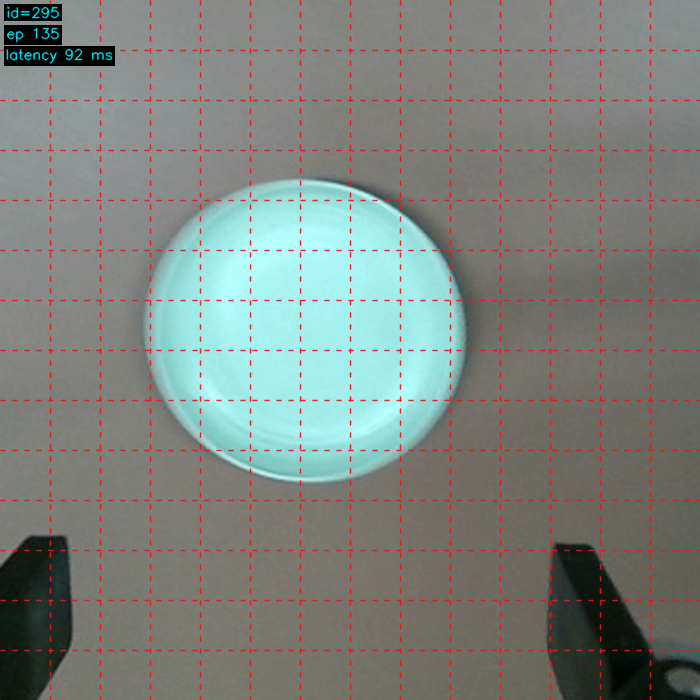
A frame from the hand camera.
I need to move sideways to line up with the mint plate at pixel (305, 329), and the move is 0.03 m left.
